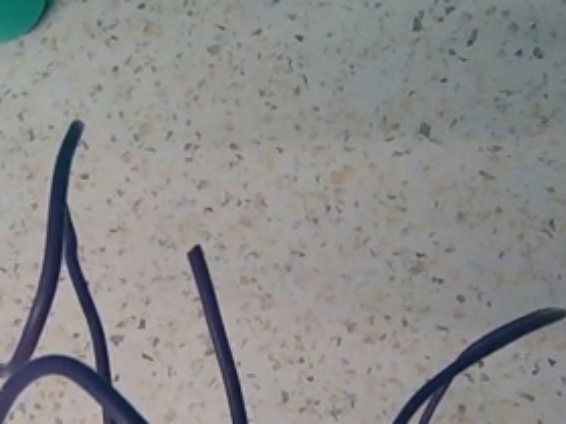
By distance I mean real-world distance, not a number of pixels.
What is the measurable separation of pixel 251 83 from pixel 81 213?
0.069 meters

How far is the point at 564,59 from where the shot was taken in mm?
213

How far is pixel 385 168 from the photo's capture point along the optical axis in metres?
0.223

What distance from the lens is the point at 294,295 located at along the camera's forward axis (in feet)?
0.736

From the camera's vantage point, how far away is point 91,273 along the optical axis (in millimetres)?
248

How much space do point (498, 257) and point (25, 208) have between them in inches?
5.98

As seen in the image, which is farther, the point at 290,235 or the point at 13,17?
the point at 13,17

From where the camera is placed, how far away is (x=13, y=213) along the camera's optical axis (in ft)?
0.860

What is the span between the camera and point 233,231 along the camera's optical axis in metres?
0.234

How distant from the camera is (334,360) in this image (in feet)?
0.711

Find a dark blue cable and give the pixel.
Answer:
[61, 368]

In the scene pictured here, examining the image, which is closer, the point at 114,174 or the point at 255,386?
the point at 255,386

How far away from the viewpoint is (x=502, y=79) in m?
0.217

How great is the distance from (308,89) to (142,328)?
87 millimetres

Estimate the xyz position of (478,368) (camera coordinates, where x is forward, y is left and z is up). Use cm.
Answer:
(20.4, -5.0, -4.0)

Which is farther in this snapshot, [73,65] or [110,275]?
[73,65]

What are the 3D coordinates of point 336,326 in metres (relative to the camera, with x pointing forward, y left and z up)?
(0.219, -0.015, -0.032)

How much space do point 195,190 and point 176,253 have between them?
0.020 m
